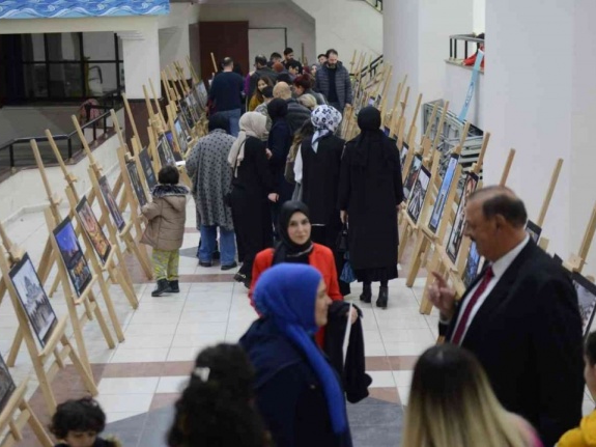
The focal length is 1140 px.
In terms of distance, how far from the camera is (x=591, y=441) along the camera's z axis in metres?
3.78

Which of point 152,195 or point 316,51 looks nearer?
point 152,195

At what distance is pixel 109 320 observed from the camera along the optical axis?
10217 millimetres

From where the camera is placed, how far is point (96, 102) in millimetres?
23134

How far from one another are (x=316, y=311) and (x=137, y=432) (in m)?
3.57

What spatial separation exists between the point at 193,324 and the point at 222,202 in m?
1.81

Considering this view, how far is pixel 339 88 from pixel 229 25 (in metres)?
14.9

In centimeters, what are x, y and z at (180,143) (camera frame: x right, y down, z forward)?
(-175, -119, 1708)

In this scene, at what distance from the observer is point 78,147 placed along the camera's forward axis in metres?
22.1

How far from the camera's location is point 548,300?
4165 millimetres

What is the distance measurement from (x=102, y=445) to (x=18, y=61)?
22.8m

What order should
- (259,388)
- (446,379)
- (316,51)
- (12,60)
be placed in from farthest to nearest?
(316,51) > (12,60) > (259,388) > (446,379)

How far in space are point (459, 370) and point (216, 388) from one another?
0.71m

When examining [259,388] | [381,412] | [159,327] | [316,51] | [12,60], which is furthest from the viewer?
[316,51]

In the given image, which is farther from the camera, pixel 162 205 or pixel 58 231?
pixel 162 205

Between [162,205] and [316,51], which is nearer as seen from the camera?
[162,205]

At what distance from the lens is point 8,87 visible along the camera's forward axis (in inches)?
1045

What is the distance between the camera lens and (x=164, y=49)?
91.2 ft

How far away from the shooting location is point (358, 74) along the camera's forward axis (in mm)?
26996

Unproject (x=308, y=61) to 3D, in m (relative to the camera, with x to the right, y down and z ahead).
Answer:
(0.31, -4.77, 33.66)

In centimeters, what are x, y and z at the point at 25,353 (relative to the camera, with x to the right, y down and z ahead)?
(-221, 105, 931)

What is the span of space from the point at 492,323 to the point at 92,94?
23.8 metres

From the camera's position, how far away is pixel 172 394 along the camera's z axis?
8.16 metres
